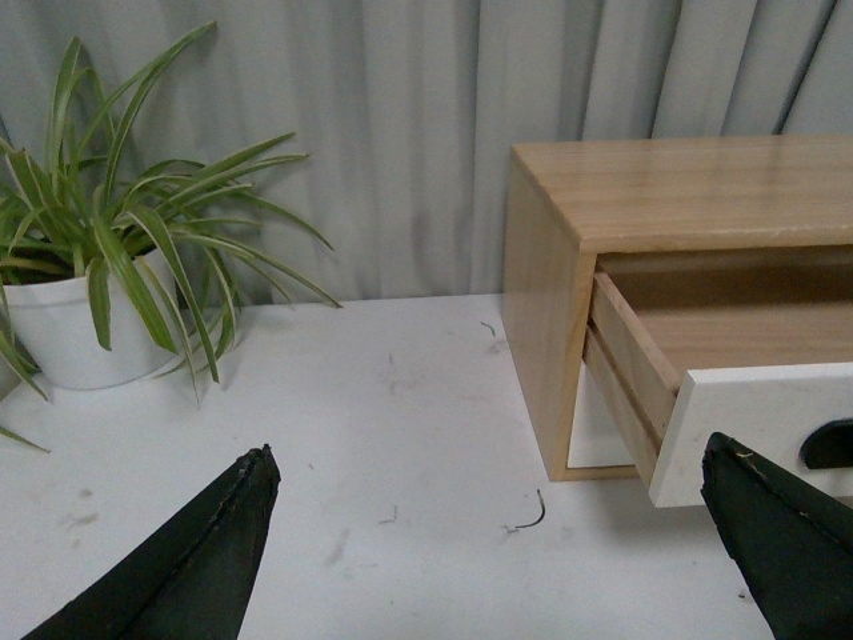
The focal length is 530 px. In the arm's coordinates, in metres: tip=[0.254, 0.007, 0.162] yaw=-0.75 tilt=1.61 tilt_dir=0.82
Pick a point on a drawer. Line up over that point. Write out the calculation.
Drawer: at (729, 343)
Going straight down, the gripper lands: below the image
Offset right in the image ~ 0.198 m
Offset up in the image ~ 0.229 m
Image right, in the arm's axes = (cos(yaw), sin(yaw)) = (cos(-0.75), sin(-0.75)) = (0.732, -0.682)
Image up, in the arm's axes = (-sin(yaw), cos(yaw)) = (0.682, 0.732)
Move = offset right * image right + offset up * image up = 0.198 * (0.732, -0.682) + 0.229 * (0.682, 0.732) = (0.301, 0.033) m
Goal = tip + move = (0.254, 0.007) + (0.301, 0.033) = (0.555, 0.040) m
Length of the move = sqrt(0.301**2 + 0.033**2) = 0.303 m
Already lined up (within 0.02 m)? 0.303 >= 0.02, so no
